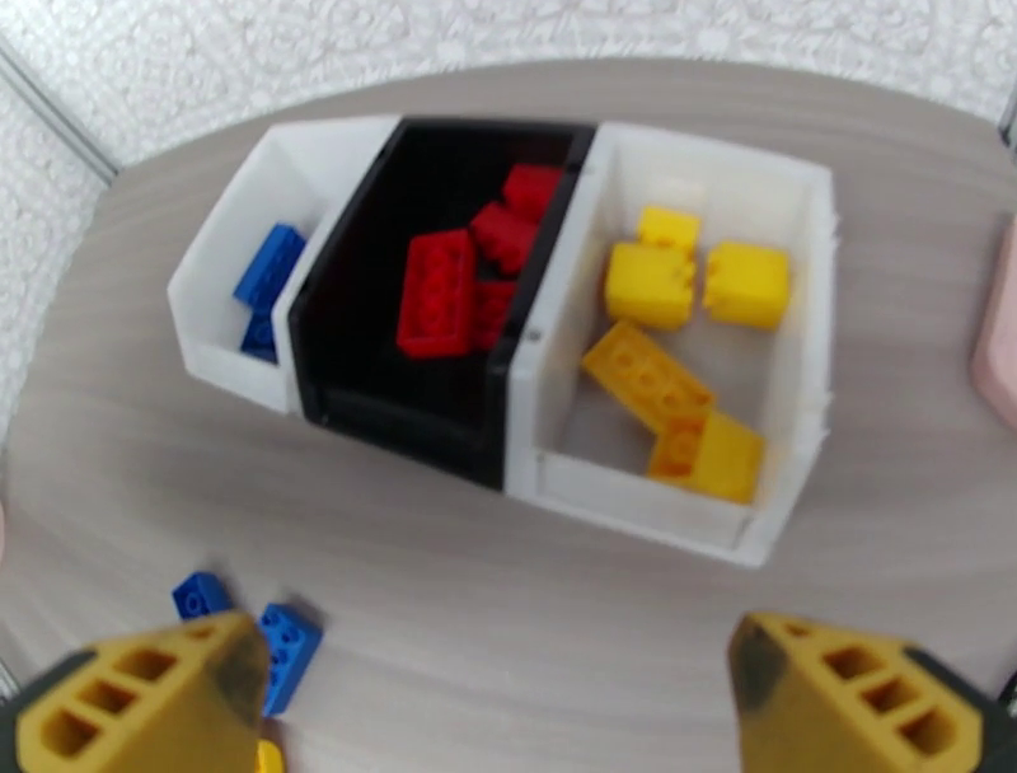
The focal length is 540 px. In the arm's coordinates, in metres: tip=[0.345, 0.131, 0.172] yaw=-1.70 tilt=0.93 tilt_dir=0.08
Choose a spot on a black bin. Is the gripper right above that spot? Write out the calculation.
Black bin: at (393, 413)
Where the gripper would land: (597, 629)
Gap right in the image ≈ -0.086 m
Gap up in the image ≈ 0.101 m
Image right, in the arm's axes = (cos(yaw), sin(yaw)) = (cos(-1.70), sin(-1.70)) = (-0.129, -0.992)
Image up, in the arm's axes = (-sin(yaw), cos(yaw)) = (0.992, -0.129)
Move = gap right · image right + gap up · image up = -0.086 · (-0.129, -0.992) + 0.101 · (0.992, -0.129) = (0.111, 0.072) m
Target = tip + move = (0.345, 0.131) + (0.111, 0.072) = (0.456, 0.203) m
Distance to move = √(0.111² + 0.072²) = 0.132 m
Lined up (within 0.02 m)? 0.132 ≥ 0.02, so no
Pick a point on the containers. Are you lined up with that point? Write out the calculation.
Containers: at (524, 343)
Where the gripper would land: (597, 629)
Gap right in the image ≈ -0.015 m
Gap up in the image ≈ 0.110 m
Image right, in the arm's axes = (cos(yaw), sin(yaw)) = (cos(-1.70), sin(-1.70)) = (-0.129, -0.992)
Image up, in the arm's axes = (-sin(yaw), cos(yaw)) = (0.992, -0.129)
Move = gap right · image right + gap up · image up = -0.015 · (-0.129, -0.992) + 0.110 · (0.992, -0.129) = (0.111, 0.001) m
Target = tip + move = (0.345, 0.131) + (0.111, 0.001) = (0.456, 0.132) m
Distance to move = √(0.111² + 0.001²) = 0.111 m
Lined up (within 0.02 m)? 0.111 ≥ 0.02, so no
